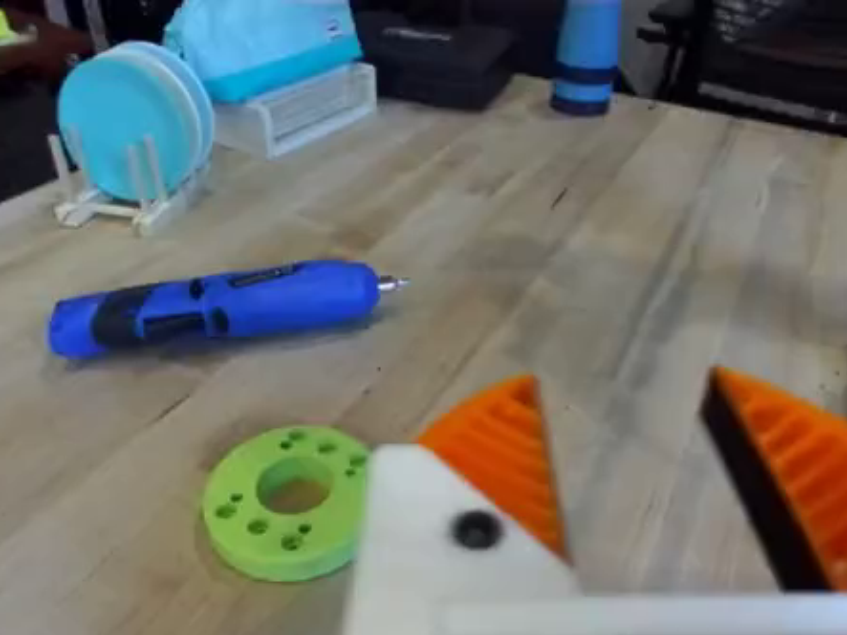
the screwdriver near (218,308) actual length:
8.9 inches
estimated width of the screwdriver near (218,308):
1.6 inches
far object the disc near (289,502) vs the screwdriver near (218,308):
The screwdriver
